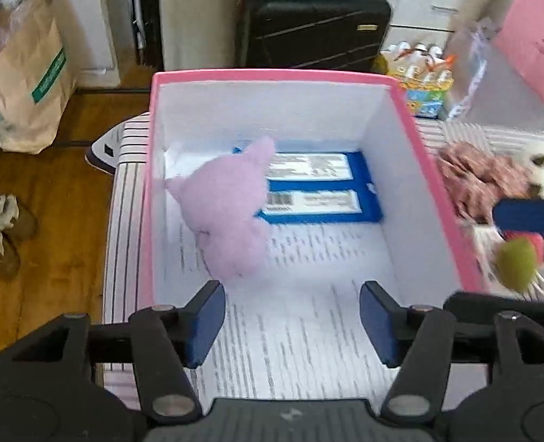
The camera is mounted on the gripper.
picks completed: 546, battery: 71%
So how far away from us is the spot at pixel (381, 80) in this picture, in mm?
321mm from the camera.

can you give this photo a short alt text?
a black gripper hovers over an open white box holding a soft pink item and a flat blue and white one.

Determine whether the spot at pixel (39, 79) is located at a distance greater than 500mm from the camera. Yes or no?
yes

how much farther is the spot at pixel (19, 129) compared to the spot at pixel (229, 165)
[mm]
Close to 524mm.

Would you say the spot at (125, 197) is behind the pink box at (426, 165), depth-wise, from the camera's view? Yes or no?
yes

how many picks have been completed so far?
546 picks have been completed.

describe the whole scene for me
an open white box with a pink rim sits on a striped surface, with a soft pink object and a flat blue and white item inside. black gripper parts reach in from the bottom of the view, and there's a pile of colourful odds and ends off to the right. a wooden floor shows on the left.

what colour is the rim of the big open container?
pink

